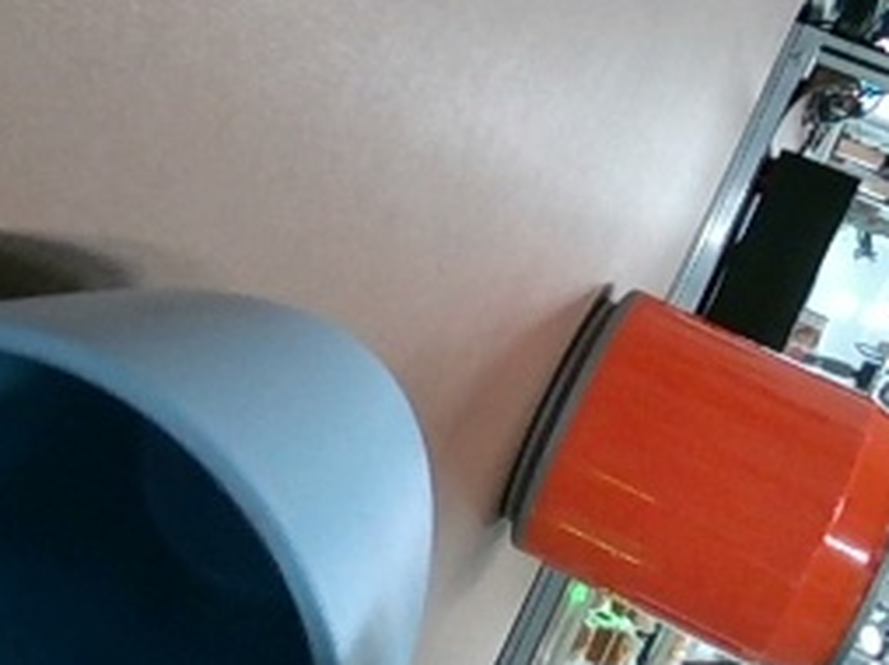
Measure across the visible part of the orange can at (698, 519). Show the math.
Physical size ≈ 17.1 cm
Edges: (652, 614), (779, 353)
Size in pixels = √((779 − 652)² + (614 − 353)²) = 290 px
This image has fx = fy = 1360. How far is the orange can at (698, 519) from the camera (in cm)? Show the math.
Depth = focal length × physical size / size in pixels = 1360 × 17.1 / 290 = 80.2 cm
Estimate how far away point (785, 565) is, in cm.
74.5
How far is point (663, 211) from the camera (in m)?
0.953
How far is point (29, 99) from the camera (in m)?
0.174
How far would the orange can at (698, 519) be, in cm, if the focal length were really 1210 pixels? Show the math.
Depth = focal length × physical size / size in pixels = 1210 × 17.1 / 290 = 71.3 cm
